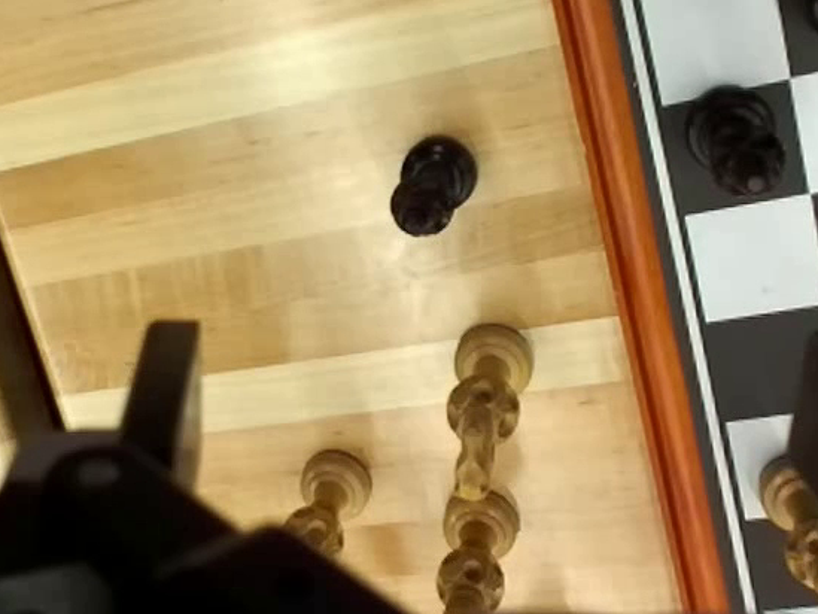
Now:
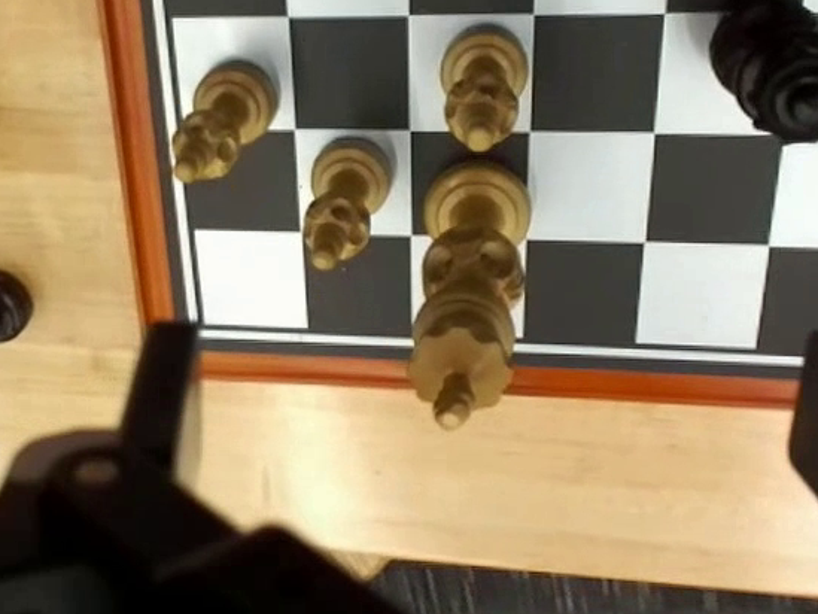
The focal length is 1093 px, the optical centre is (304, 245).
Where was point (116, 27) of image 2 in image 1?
[662, 428]
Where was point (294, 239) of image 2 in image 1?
out of view
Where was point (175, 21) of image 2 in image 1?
[729, 425]
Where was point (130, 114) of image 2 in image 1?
[681, 502]
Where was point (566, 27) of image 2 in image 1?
out of view
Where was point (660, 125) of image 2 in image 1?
out of view
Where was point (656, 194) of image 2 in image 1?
out of view
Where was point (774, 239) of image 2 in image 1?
out of view
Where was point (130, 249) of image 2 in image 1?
out of view
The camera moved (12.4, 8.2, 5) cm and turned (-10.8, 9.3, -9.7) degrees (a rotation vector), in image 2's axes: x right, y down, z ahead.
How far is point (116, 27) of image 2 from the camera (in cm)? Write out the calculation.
Same point in image 1: (662, 428)
Lens distortion: small
Corrected for the turn = (662, 428) rotated by (10.8, -9.3, 9.7) degrees = (453, 258)
Shift in x = 453 − 116 = 337 px
Pixels from centre = 453 − 304 = 149 px
Depth = (focal length × move right − pixels from centre × move ahead) / shift = (1093 × 12.4 − 149 × 5) / 337 = (13553.2 − 745) / 337 = 12808.2 / 337 = 38.0 cm
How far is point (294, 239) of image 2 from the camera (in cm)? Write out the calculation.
Same point in image 1: out of view, so can't triangulate
Estimated depth ≈ 39.8 cm
